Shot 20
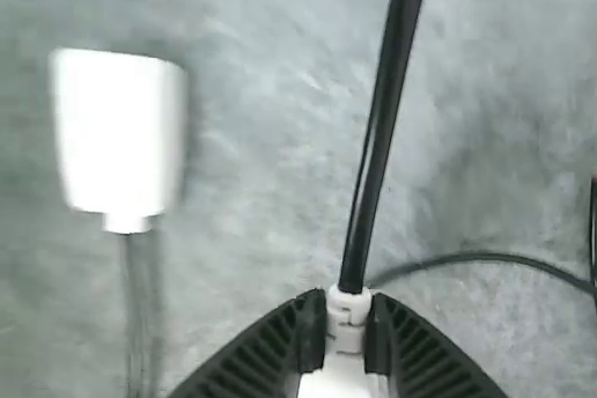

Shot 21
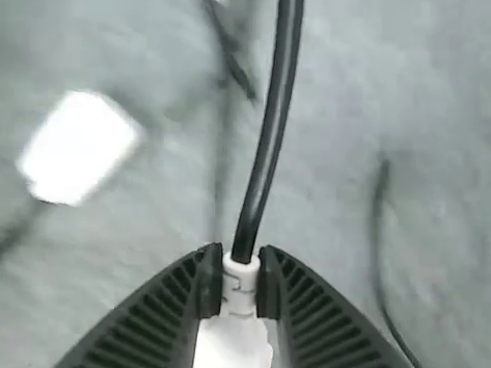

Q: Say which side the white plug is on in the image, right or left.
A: left
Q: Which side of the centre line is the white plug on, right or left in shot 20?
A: left
